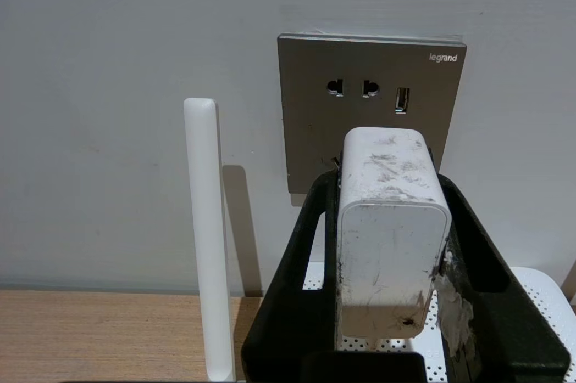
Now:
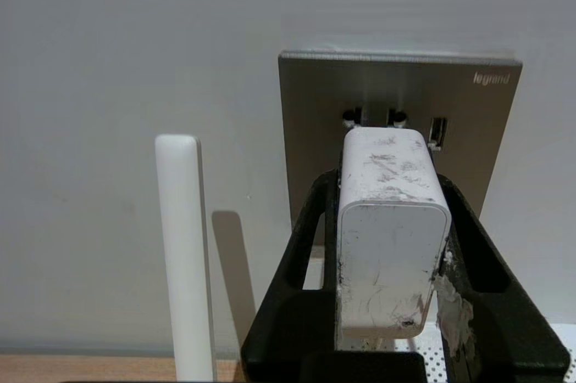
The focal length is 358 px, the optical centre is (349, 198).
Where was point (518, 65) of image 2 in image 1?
[464, 46]
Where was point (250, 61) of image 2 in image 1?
[254, 41]
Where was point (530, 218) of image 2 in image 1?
[482, 173]
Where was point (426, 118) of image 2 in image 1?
[393, 88]
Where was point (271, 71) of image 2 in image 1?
[270, 49]
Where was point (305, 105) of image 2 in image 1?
[298, 77]
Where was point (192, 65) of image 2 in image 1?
[208, 43]
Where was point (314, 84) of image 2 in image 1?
[305, 60]
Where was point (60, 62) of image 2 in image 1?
[102, 39]
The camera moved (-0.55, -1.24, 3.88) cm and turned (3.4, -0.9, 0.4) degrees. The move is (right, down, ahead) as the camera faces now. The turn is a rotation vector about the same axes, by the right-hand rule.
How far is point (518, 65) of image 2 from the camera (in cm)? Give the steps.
In image 1: (464, 46)
Lens distortion: small
Corrected for the turn = (464, 46) rotated by (-3.4, 0.9, -0.4) degrees = (467, 69)
Shift in x = 467 − 518 = -51 px
Pixels from centre = 467 − 349 = 118 px
Depth = (focal length × move right − pixels from centre × move ahead) / shift = (358 × (-0.55) − 118 × 3.88) / (-51) = (-196.9 − 457.84) / (-51) = -654.74 / (-51) = 12.8 cm
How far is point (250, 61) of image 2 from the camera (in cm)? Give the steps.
In image 1: (254, 41)
Lens distortion: small
Corrected for the turn = (254, 41) rotated by (-3.4, 0.9, -0.4) degrees = (261, 67)
Shift in x = 261 − 250 = 11 px
Pixels from centre = 261 − 349 = -88 px
Depth = (focal length × move right − pixels from centre × move ahead) / shift = (358 × (-0.55) − (-88) × 3.88) / 11 = (-196.9 − (-341.44)) / 11 = 144.54 / 11 = 13.1 cm
